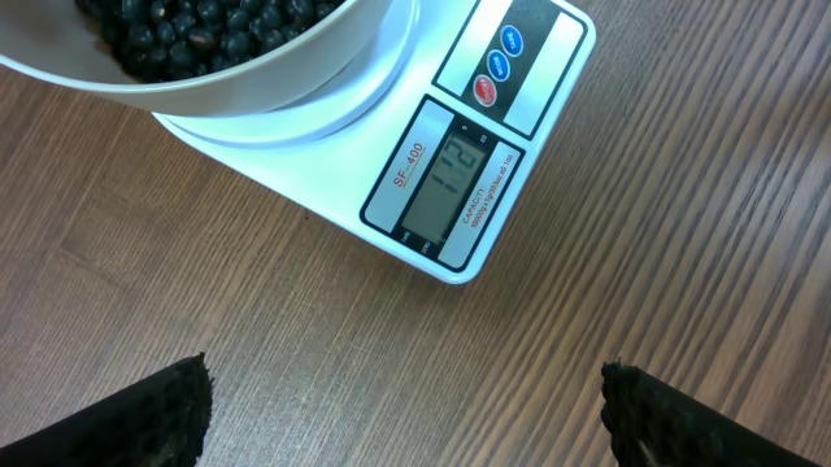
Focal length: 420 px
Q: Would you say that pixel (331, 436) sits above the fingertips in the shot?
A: nope
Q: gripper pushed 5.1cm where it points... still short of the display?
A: yep
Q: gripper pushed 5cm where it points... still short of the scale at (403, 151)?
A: yep
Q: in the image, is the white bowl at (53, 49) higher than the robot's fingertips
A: yep
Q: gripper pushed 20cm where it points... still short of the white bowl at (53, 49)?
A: nope
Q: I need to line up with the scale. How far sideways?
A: 0.6cm left
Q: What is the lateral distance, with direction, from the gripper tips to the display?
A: 1.5cm right
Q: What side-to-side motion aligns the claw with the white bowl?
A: 12.9cm left
